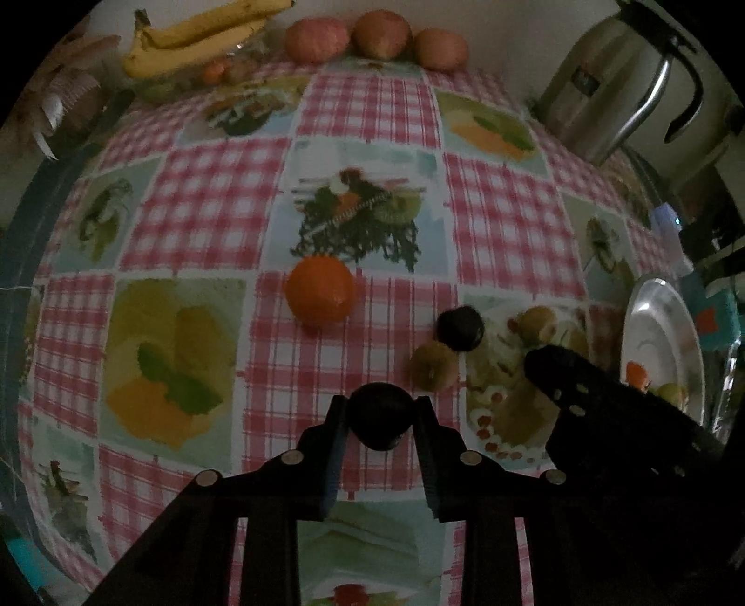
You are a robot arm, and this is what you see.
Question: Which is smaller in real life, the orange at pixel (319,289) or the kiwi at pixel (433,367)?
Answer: kiwi

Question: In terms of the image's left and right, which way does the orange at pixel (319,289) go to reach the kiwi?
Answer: right

